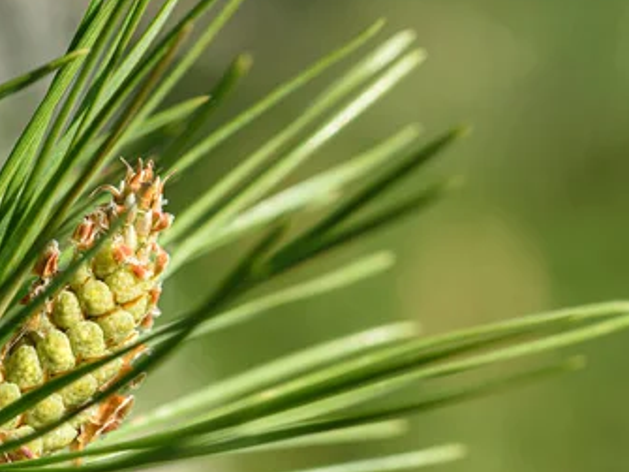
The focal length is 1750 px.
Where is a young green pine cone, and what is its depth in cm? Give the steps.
Position in the image: (81, 326)
Edges: (10, 457), (160, 179)
Span in pixels = sqrt((160 - 10)^2 + (457 - 179)^2) = 316 px
Actual span ≈ 2.5 cm
Distance from the camera = focal length * actual span / span in pixels = 1750 * 2.5 / 316 = 13.8 cm
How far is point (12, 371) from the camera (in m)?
0.140
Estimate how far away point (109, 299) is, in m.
0.138
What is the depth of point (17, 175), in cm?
14.0
